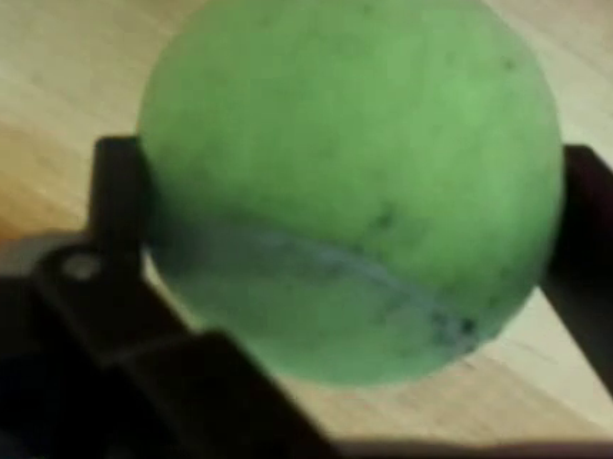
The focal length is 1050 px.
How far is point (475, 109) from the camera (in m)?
0.14
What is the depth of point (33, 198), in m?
0.26
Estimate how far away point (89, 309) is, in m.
0.11
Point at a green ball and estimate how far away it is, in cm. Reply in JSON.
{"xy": [352, 149], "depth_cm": 13.7}
